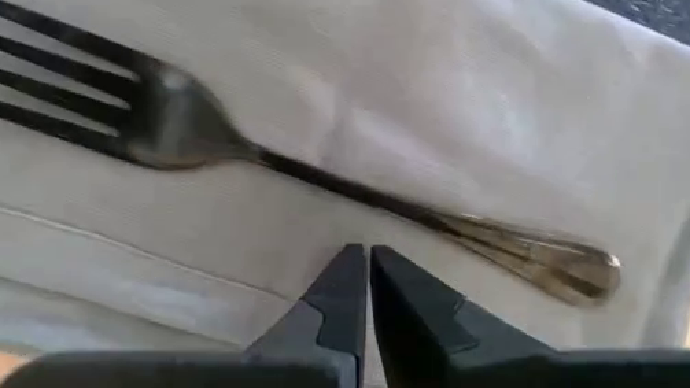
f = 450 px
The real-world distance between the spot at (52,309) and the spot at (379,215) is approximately eight centimetres.
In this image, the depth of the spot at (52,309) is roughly ten centimetres.
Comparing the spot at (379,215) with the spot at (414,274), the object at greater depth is the spot at (379,215).
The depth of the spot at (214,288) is eleven centimetres.
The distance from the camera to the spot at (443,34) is eleven centimetres.
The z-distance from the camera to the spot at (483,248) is twelve centimetres.
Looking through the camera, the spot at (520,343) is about six centimetres away.
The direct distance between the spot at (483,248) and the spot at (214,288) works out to seven centimetres.
